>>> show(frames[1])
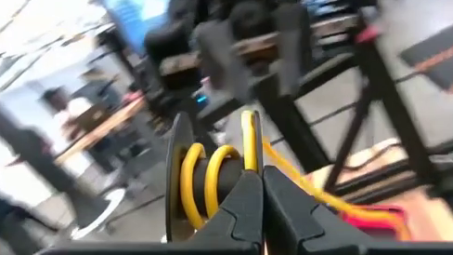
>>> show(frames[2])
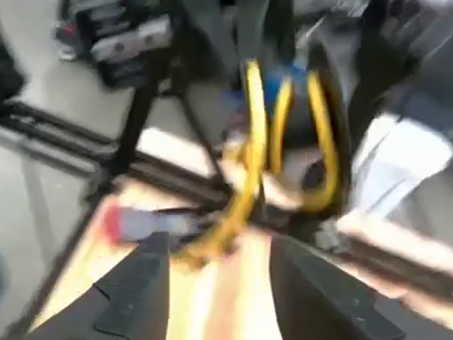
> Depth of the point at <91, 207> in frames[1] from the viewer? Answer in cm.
195.5
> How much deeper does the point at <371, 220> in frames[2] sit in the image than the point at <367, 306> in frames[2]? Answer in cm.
90.4
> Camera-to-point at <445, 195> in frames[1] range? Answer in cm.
52.4
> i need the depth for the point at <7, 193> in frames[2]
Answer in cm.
157.5
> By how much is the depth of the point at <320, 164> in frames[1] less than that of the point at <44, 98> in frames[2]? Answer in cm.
107.9
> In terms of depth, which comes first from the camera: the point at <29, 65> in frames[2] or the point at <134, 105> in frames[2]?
point at <134, 105> in frames[2]
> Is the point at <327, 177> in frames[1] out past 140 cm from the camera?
No.
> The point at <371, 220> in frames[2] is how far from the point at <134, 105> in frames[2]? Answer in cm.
60.0
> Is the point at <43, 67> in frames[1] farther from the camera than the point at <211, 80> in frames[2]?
Yes.
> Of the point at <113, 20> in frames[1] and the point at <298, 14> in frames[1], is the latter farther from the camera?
No.
